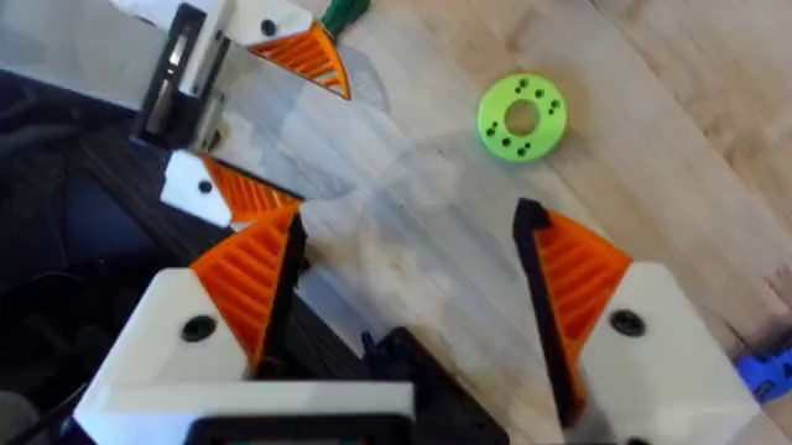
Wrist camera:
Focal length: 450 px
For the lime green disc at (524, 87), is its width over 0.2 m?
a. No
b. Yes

a

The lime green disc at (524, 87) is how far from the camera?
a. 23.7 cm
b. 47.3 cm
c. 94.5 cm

b

